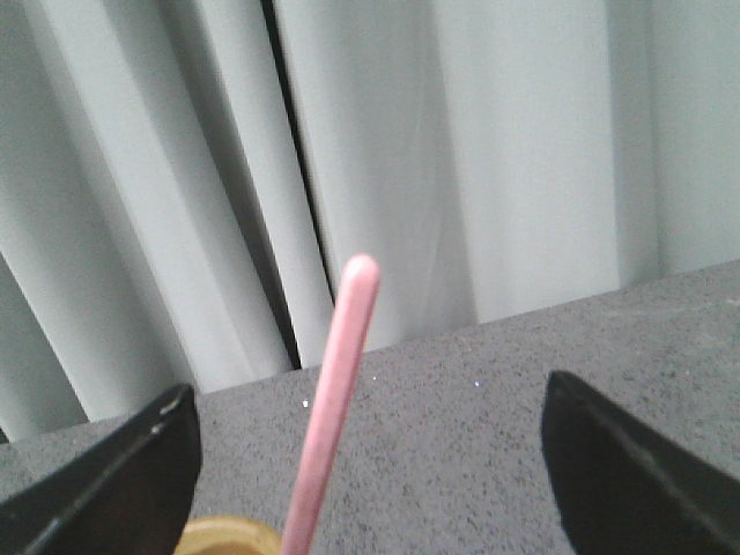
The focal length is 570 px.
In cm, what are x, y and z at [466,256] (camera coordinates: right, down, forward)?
(9.1, -0.7, 51.4)

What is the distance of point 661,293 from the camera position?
18.37 inches

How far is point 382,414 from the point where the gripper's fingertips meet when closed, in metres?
0.310

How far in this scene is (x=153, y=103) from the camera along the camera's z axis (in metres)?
0.404

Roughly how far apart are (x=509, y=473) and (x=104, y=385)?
355 millimetres

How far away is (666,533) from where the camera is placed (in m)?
0.072

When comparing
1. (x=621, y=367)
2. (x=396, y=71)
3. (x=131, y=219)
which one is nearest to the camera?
(x=621, y=367)

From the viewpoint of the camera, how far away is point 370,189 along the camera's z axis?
449mm

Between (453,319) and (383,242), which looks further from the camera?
(453,319)

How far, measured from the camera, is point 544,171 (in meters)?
0.459

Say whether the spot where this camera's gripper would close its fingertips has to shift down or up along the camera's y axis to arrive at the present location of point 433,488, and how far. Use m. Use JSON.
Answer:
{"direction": "down", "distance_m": 0.102}

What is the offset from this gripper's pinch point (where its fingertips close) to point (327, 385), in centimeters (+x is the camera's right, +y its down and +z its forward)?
(-1.1, -0.5, 0.9)

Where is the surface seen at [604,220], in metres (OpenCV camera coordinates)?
(0.192, -0.035, 0.461)

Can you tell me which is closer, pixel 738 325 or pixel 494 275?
pixel 738 325

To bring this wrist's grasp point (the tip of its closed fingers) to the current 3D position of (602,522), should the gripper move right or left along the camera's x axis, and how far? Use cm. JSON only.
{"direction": "right", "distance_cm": 3.4}

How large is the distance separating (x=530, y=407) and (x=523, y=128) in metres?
0.214

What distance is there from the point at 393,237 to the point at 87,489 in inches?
15.93

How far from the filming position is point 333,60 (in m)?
0.405

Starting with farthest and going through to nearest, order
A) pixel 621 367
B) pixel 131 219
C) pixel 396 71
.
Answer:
pixel 131 219 → pixel 396 71 → pixel 621 367

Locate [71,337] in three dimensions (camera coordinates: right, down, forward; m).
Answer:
(-0.246, 0.061, 0.479)

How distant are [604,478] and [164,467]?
0.071 meters

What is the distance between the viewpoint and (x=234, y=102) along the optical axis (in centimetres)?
40.8

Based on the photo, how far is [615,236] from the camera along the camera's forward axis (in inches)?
18.32

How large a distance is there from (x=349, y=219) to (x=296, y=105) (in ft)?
0.309

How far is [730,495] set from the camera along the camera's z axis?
0.231 ft

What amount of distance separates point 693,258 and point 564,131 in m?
0.184

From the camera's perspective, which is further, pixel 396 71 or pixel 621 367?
pixel 396 71
